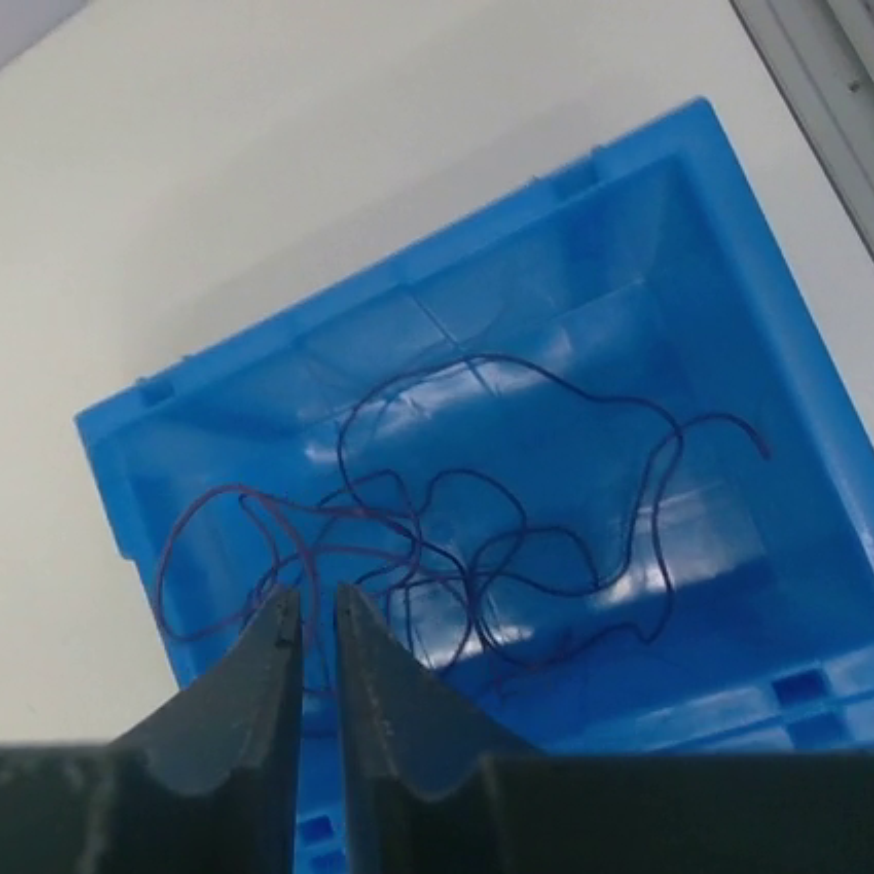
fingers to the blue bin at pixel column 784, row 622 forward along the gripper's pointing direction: 0.05m.
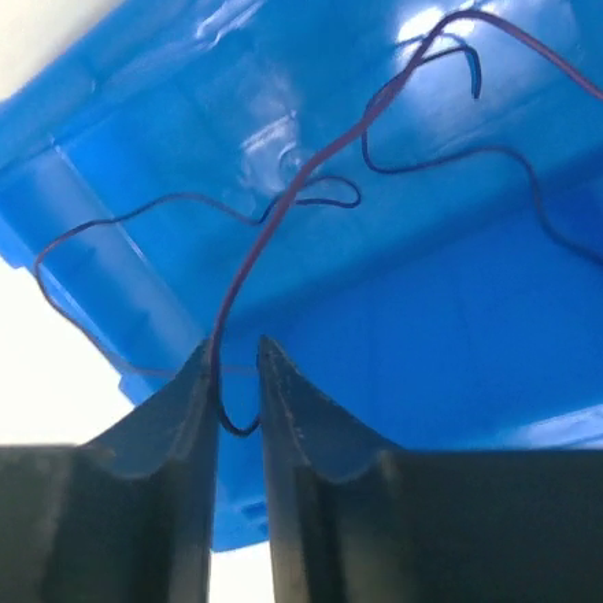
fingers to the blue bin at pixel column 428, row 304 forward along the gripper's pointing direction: 0.05m.
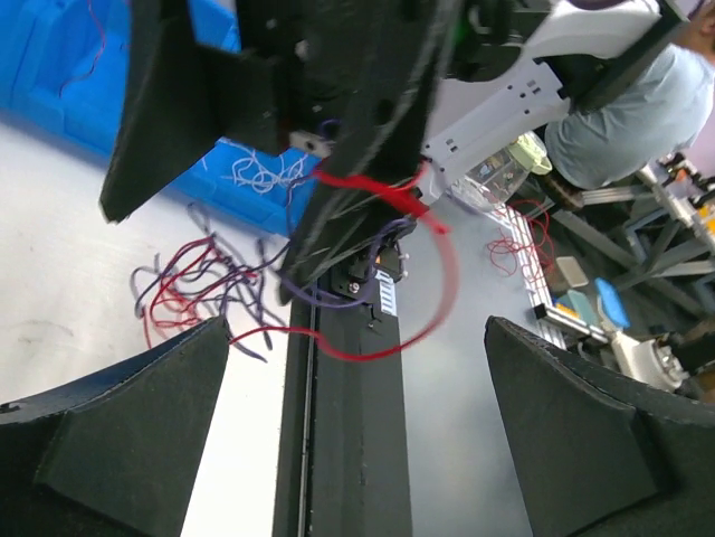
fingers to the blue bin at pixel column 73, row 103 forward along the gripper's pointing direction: 0.31m.
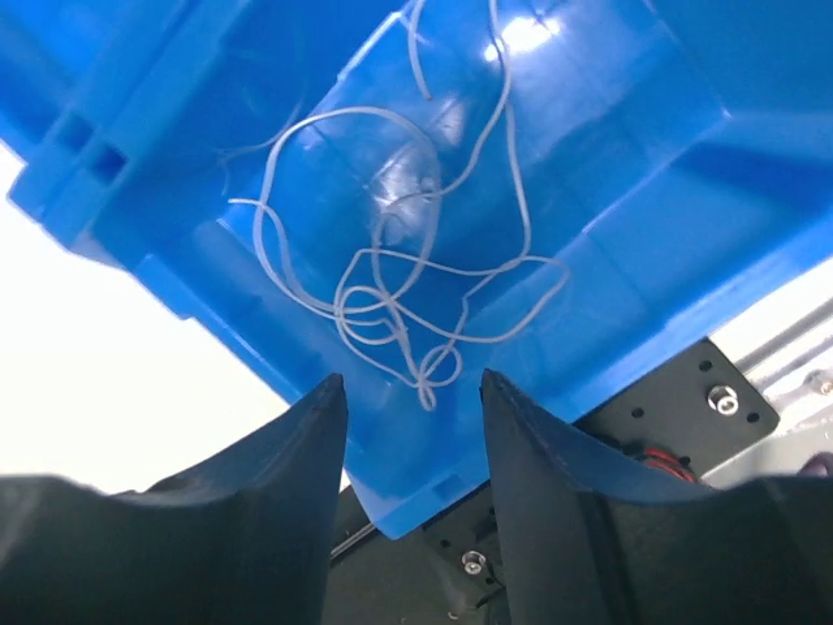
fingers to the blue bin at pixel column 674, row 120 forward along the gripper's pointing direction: 0.12m.
